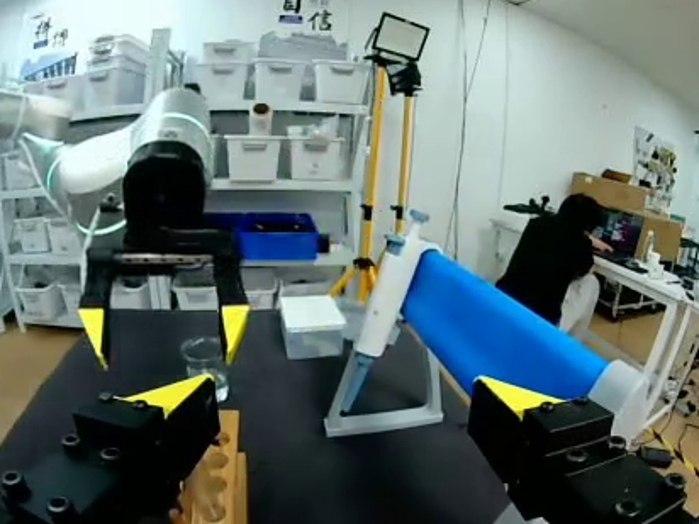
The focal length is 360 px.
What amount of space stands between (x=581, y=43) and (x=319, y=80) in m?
2.809

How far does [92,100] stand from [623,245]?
306.2 cm

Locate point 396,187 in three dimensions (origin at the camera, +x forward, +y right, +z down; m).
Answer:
(2.455, 0.326, -0.521)

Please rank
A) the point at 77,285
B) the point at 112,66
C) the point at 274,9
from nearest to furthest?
1. the point at 112,66
2. the point at 77,285
3. the point at 274,9

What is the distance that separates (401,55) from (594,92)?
8.231ft

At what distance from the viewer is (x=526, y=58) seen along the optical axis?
2.417 meters

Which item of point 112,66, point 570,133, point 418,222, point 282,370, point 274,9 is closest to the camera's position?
point 418,222

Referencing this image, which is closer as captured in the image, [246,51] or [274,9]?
[246,51]

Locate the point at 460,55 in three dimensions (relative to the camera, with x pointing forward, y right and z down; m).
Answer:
(2.297, 0.846, -1.563)

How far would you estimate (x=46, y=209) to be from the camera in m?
1.898

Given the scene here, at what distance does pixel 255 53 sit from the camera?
2.014m

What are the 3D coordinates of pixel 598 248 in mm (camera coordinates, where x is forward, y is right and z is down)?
(1662, 1396, -69)

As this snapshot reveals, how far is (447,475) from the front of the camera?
36.4cm

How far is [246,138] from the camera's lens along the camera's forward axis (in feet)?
5.298

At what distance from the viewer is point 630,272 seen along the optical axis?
1323 millimetres

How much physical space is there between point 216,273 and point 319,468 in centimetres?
26.9

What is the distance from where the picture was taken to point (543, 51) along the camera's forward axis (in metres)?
2.423

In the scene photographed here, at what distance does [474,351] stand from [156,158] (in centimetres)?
25.8

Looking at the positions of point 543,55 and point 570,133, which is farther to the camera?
point 570,133

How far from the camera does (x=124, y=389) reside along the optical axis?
1.498 ft

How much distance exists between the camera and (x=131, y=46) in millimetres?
1452

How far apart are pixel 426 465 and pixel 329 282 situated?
2.015 m

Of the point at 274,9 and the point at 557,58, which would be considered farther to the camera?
the point at 557,58
